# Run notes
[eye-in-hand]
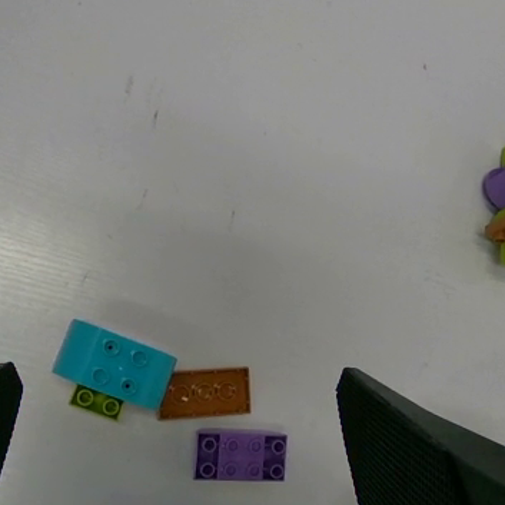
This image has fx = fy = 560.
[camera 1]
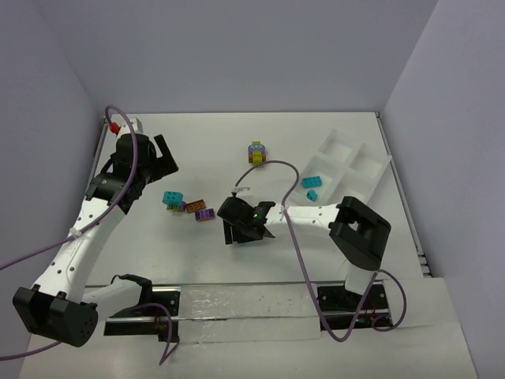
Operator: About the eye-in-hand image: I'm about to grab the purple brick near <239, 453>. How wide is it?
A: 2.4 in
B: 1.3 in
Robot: B
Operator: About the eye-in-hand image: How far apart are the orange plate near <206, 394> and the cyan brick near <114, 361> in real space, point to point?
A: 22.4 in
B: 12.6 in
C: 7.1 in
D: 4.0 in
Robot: D
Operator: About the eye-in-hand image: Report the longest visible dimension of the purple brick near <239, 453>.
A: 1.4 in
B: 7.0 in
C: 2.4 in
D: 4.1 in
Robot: C
